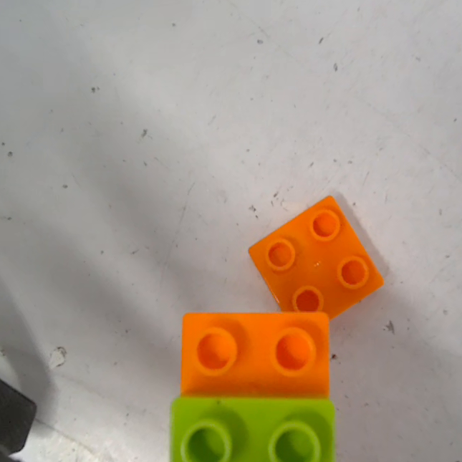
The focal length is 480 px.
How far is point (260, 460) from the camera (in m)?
0.09
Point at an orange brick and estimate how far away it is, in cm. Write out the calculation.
Position in the image: (246, 353)
Edge pixels: (181, 355), (329, 355)
Size in the image = 329 - 181 = 148 px
Real size ≈ 2.9 cm
Depth = focal length · real size / size in the image = 480 · 2.9 / 148 = 9.4 cm
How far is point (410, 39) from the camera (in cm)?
15.1
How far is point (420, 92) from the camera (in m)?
0.15
